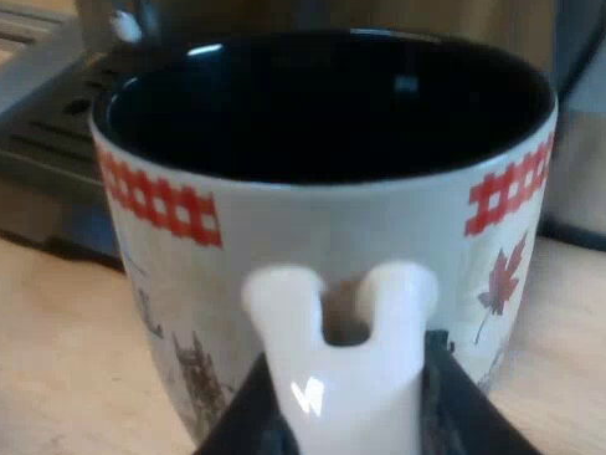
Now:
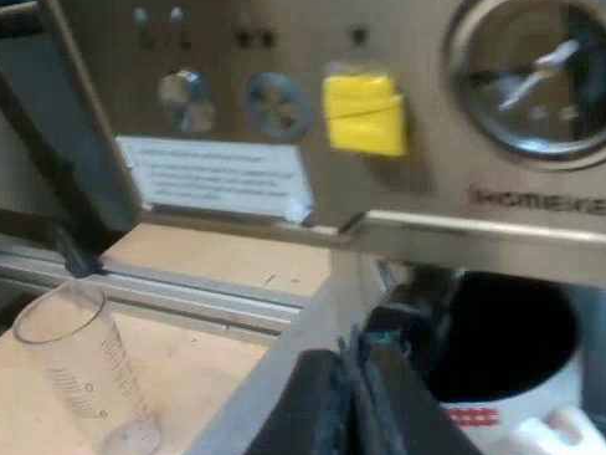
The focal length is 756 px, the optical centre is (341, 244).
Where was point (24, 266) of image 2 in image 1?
out of view
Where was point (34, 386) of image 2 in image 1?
out of view
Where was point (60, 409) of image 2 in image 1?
out of view
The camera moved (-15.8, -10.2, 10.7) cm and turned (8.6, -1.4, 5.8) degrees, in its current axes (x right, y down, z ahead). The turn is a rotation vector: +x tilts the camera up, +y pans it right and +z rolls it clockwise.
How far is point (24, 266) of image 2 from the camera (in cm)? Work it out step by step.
In image 1: out of view, so can't triangulate
Depth by eye ~ 70.4 cm
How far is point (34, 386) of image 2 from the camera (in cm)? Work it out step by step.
In image 1: out of view, so can't triangulate
Depth by eye ~ 57.7 cm
